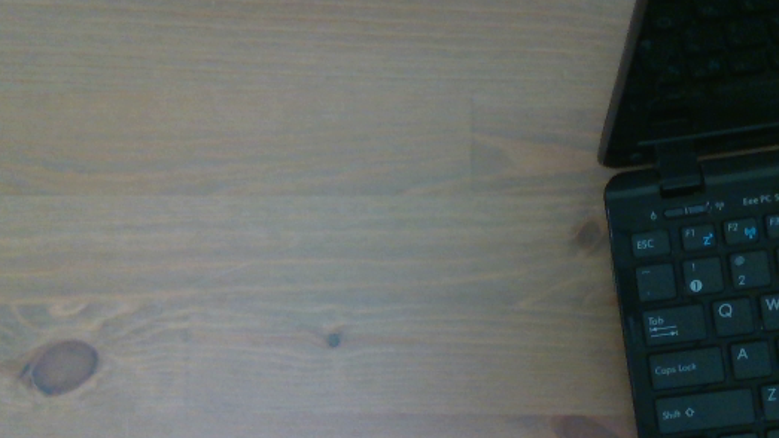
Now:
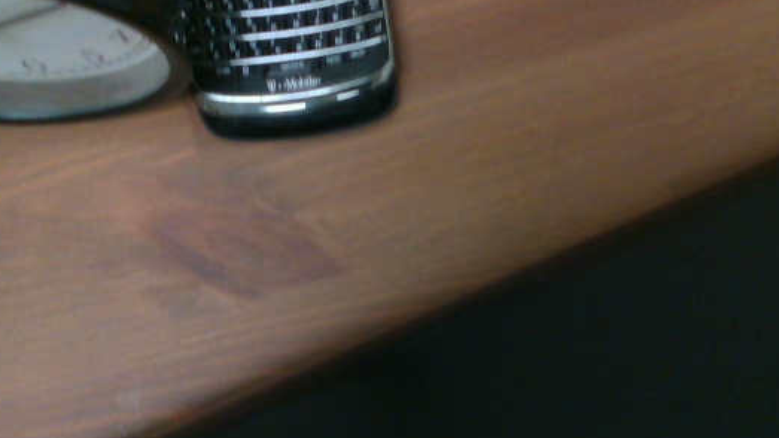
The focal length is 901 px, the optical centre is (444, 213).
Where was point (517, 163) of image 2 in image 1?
out of view
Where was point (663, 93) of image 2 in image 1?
out of view
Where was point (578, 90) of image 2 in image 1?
out of view
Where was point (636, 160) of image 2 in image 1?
out of view
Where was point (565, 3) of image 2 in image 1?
out of view
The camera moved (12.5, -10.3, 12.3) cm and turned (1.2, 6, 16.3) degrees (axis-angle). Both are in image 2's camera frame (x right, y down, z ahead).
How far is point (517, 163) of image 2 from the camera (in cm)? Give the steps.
Same point in image 1: out of view, so can't triangulate
Depth ≈ 27.2 cm
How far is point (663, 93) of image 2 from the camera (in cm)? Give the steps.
Same point in image 1: out of view, so can't triangulate
Depth ≈ 27.6 cm
